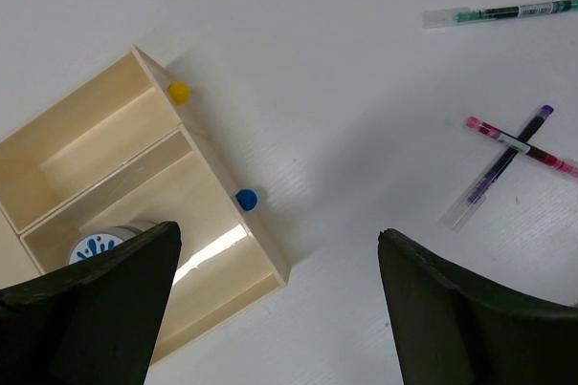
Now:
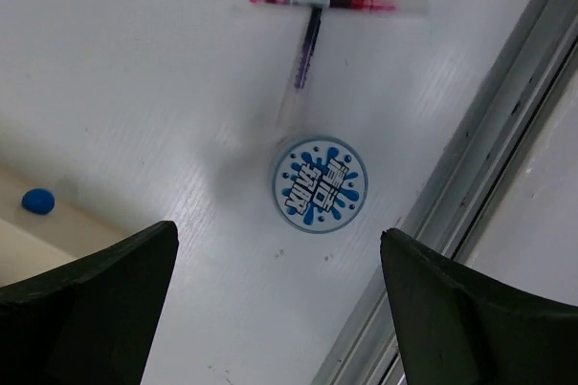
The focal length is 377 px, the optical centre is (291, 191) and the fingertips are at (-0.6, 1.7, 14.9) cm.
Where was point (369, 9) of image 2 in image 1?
[558, 167]
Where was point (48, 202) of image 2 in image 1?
[253, 202]
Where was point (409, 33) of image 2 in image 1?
out of view
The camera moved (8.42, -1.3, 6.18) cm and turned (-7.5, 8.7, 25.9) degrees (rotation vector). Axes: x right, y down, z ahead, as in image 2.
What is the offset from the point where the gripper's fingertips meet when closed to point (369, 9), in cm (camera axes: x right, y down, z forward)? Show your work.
In image 1: (558, 167)
Lens distortion: small
Without the rotation = (558, 167) rotated by (7.5, -8.7, -25.9) degrees = (444, 25)
Disparity in x = 444 - 369 = 75 px
Pixels from centre = 444 - 291 = 153 px
Depth = (focal length * move right - pixels from centre * move ahead) / disparity = (377 * 8.42 - 153 * 6.18) / 75 = (3174.34 - 945.54) / 75 = 2228.8 / 75 = 29.7 cm
Right of the camera ≈ 6.2 cm
Down from the camera ≈ -14.5 cm
Offset = (right, down, depth) - fingertips = (6.2, -14.5, 29.7) - (-0.6, 1.7, 14.9) = (6.8, -16.2, 14.8) cm
Would the fingertips close on that exact spot? no
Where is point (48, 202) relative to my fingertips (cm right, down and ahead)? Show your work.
In image 1: (253, 202)
Lens distortion: small
Without the rotation = (253, 202) rotated by (7.5, -8.7, -25.9) degrees = (193, 183)
Disparity in x = 193 - 48 = 145 px
Pixels from centre = 193 - 291 = -98 px
Depth = (focal length * move right - pixels from centre * move ahead) / disparity = (377 * 8.42 - (-98) * 6.18) / 145 = (3174.34 - (-605.64)) / 145 = 3779.98 / 145 = 26.1 cm
Right of the camera ≈ -17.1 cm
Down from the camera ≈ 0.7 cm
Offset = (right, down, depth) - fingertips = (-17.1, 0.7, 26.1) - (-0.6, 1.7, 14.9) = (-16.5, -1.0, 11.2) cm
Would the fingertips close on that exact spot? no
